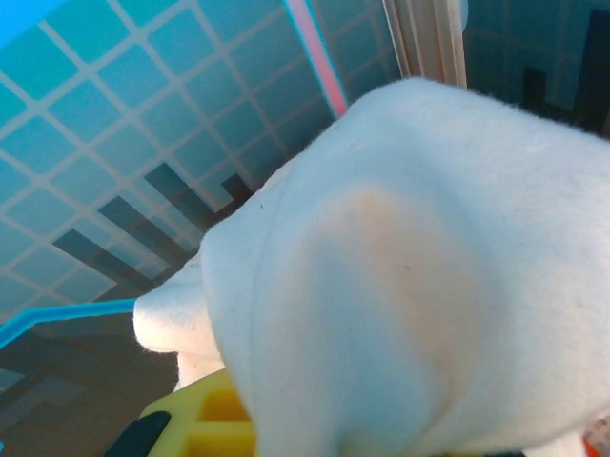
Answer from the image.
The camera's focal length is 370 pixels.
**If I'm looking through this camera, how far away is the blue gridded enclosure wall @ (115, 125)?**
24.8 cm

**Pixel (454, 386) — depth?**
5.5 cm

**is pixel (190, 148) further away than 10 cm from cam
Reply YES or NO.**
YES

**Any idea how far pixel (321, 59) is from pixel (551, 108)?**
16.3 cm

